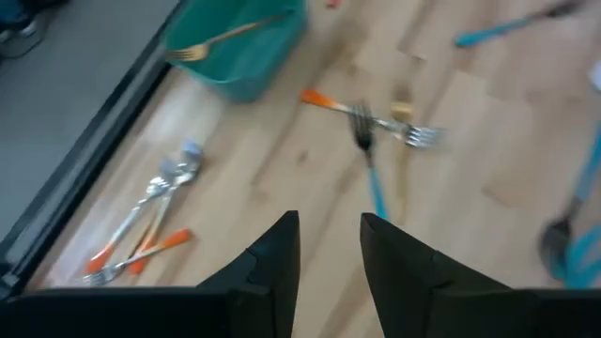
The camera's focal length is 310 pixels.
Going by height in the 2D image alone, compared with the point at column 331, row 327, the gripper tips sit higher.
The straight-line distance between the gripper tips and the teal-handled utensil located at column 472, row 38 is 0.427 m.
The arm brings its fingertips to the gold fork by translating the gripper 0.166 m left, 0.068 m up and 0.366 m forward.
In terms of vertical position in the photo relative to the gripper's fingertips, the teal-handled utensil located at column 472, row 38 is further up.
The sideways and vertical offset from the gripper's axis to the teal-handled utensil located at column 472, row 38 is 0.221 m right and 0.088 m up.
